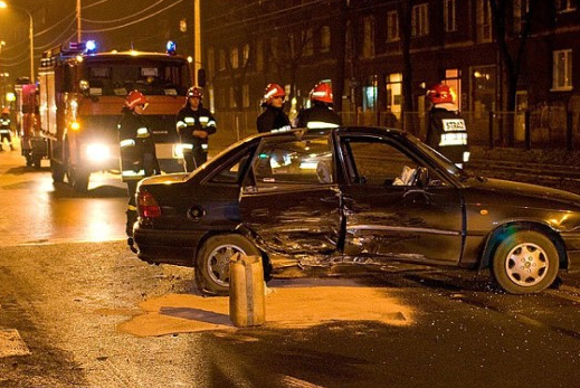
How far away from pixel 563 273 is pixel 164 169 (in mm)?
10486

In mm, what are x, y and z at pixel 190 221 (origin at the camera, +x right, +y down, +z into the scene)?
(-862, 242, 8987)

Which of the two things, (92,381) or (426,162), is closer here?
(92,381)

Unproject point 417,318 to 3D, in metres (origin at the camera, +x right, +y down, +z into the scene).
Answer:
(1.00, 0.97, 8.09)

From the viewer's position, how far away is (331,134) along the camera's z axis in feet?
29.2

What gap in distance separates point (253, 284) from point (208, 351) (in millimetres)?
768

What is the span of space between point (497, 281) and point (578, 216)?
2.87ft

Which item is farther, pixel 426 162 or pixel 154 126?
pixel 154 126

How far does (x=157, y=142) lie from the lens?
1898 cm

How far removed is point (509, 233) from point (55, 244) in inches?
237

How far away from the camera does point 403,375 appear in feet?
21.1

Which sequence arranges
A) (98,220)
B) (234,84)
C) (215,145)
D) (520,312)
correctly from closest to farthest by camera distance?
(520,312) → (98,220) → (215,145) → (234,84)

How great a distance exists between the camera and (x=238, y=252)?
29.3 feet

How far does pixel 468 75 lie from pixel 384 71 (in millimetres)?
8030

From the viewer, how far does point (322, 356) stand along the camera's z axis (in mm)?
6934

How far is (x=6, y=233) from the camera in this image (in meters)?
13.6

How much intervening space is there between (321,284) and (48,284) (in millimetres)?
2604

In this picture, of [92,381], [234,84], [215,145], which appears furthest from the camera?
[234,84]

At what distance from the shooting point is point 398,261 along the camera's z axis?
344 inches

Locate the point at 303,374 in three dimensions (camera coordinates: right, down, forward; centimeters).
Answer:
(8, 113, 650)

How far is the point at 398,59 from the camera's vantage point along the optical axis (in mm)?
54080

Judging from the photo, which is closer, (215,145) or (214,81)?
(215,145)

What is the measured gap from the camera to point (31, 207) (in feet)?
55.2
